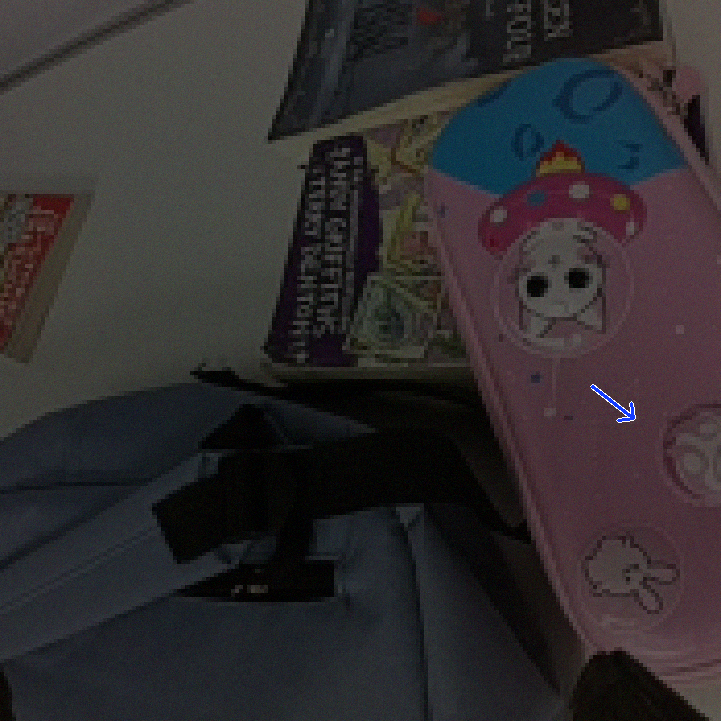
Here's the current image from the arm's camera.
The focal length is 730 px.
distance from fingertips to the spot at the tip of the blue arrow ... 148 mm
